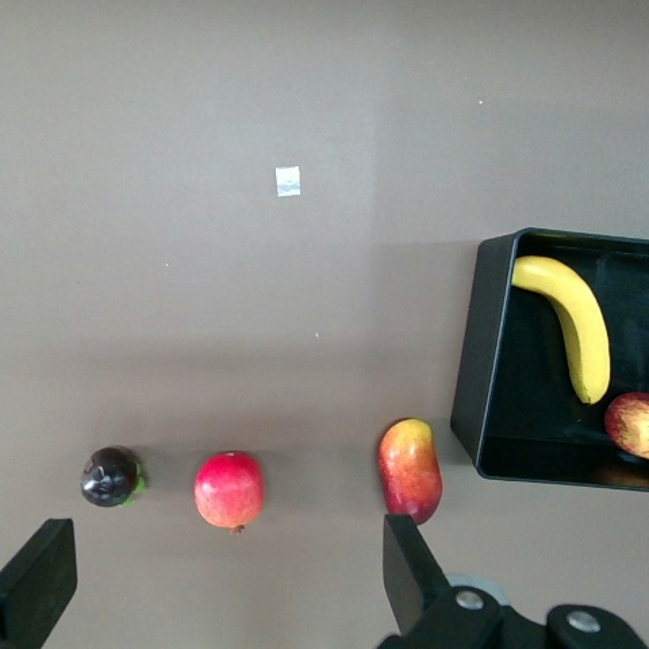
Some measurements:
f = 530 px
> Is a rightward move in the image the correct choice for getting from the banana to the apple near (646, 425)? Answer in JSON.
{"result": "yes"}
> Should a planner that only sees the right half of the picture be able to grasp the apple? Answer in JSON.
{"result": "yes"}
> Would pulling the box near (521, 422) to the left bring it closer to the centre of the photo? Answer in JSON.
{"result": "yes"}
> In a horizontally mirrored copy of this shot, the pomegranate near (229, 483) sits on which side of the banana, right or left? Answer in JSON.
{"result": "right"}
